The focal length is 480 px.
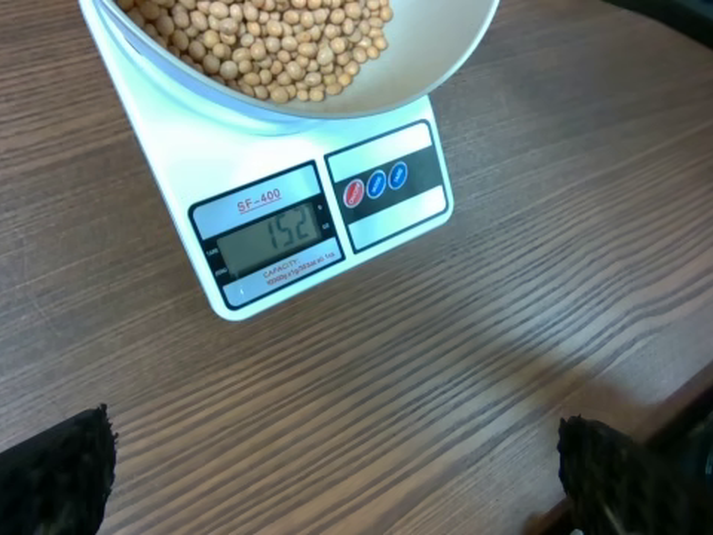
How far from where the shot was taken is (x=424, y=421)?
30.8 centimetres

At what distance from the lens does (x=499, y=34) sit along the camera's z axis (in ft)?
1.03

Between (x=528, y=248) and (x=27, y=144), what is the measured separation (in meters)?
0.30

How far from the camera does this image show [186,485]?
247 mm

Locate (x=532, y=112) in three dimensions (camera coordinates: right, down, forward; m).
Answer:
(0.120, -0.106, 0.331)

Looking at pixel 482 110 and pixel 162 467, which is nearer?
pixel 162 467

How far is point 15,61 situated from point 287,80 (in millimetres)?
119

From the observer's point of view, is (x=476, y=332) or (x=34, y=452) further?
(x=476, y=332)

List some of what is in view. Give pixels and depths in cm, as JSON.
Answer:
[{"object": "scale", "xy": [170, 134], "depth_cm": 21.1}, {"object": "display", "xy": [274, 237], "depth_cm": 24.1}]

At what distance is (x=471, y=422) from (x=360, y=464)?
8.4 centimetres

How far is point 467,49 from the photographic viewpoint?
18.1 cm

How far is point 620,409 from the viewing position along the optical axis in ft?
1.27

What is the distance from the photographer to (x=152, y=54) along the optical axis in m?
0.14

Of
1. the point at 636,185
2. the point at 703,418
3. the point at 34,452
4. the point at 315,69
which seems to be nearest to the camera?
the point at 34,452

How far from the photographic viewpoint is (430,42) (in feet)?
0.67

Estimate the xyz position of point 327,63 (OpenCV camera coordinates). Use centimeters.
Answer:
(-1.3, -8.8, 20.8)

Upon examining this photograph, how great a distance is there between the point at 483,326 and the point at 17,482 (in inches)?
11.36

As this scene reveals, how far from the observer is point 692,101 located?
0.41m
